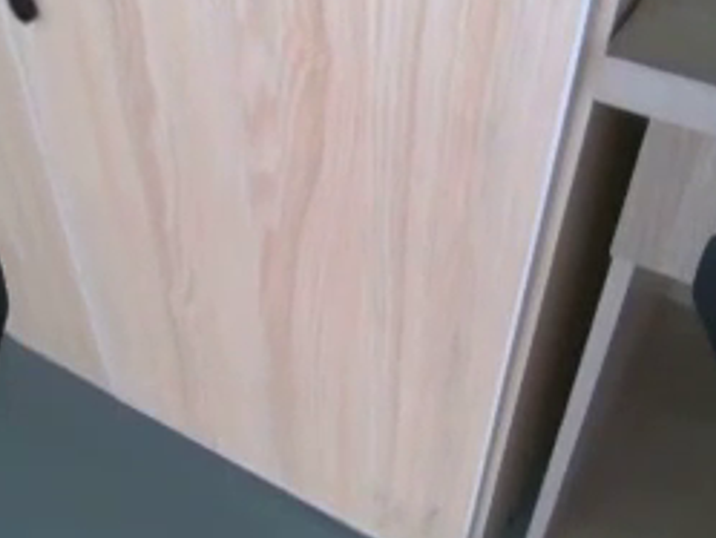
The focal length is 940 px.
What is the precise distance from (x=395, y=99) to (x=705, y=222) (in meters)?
0.185

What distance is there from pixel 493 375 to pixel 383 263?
0.116m

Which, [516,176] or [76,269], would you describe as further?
[76,269]

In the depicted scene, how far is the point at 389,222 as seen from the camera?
635 millimetres

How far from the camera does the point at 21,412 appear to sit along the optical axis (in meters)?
1.094

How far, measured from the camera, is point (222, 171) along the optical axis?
680mm

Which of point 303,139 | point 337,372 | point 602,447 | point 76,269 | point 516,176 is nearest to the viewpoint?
point 516,176

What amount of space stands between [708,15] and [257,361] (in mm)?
462

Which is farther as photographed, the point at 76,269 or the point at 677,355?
the point at 677,355

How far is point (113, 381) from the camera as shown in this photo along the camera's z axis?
3.259ft

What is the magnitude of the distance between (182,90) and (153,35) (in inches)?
1.63

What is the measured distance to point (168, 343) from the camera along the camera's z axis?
88.1 centimetres

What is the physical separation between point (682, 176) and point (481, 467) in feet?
1.089

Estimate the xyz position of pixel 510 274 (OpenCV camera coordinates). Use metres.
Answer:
(0.096, 0.005, 0.615)

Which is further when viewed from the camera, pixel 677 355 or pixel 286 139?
pixel 677 355

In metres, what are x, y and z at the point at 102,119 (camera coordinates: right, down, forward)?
(-0.194, -0.113, 0.706)

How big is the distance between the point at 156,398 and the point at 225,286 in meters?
0.253

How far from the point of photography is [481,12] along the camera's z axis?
505 mm

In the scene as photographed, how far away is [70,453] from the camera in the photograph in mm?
1060

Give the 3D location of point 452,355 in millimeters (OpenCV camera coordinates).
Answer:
(68, 64, 694)

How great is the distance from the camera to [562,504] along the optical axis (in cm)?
84.7

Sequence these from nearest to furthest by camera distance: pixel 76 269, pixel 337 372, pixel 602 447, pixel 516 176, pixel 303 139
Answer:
pixel 516 176 < pixel 303 139 < pixel 337 372 < pixel 76 269 < pixel 602 447

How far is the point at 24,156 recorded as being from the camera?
2.600 feet
